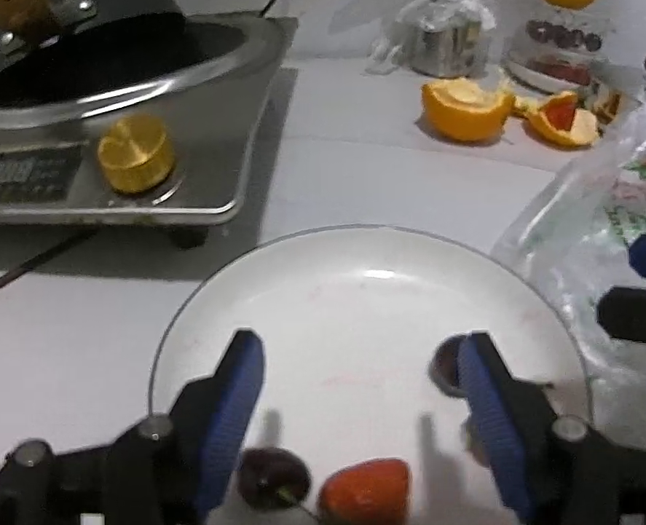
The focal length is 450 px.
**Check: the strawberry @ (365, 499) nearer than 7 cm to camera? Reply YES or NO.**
NO

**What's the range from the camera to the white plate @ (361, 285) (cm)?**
24.2

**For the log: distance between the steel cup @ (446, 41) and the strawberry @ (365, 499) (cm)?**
54.9

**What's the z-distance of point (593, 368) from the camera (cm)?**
19.0

